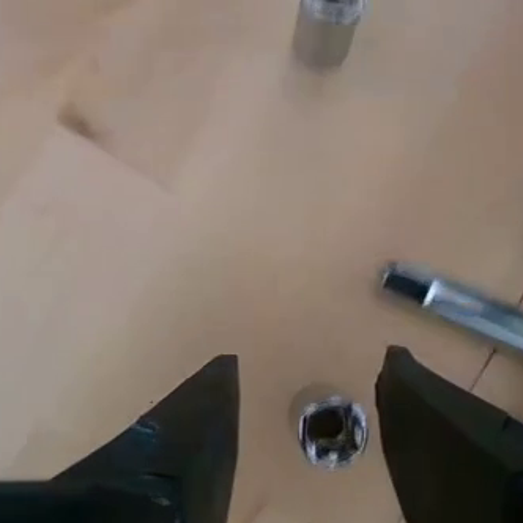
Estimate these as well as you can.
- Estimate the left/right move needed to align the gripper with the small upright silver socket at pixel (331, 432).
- 0.7 centimetres to the right
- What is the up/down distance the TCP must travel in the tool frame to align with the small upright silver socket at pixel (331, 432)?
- 1.6 centimetres down
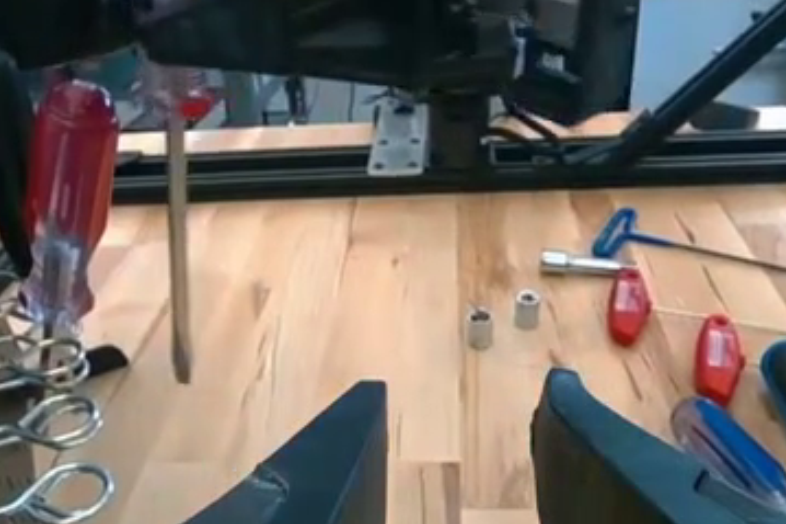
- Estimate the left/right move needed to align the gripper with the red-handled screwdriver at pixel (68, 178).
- 13.0 centimetres to the left
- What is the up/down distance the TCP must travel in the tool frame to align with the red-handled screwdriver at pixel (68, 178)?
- 0.8 centimetres up
